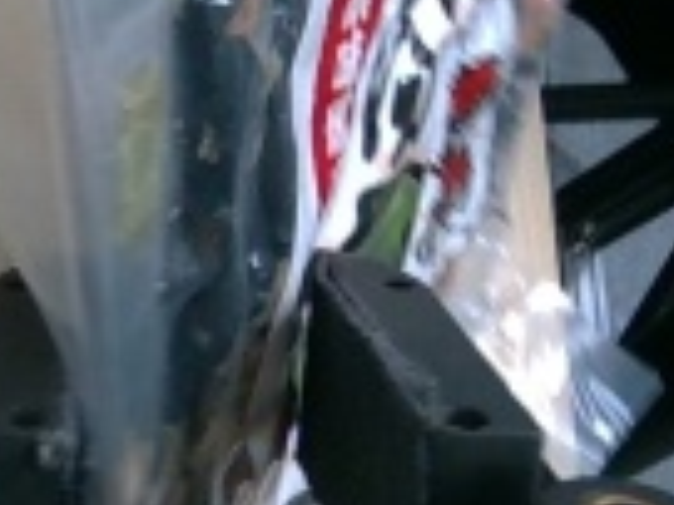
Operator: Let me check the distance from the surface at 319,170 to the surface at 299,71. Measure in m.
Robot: roughly 0.016 metres
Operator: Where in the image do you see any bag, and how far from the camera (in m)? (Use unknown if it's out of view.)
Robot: 245,56, 0.091 metres
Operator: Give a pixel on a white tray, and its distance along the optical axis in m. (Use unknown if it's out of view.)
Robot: unknown
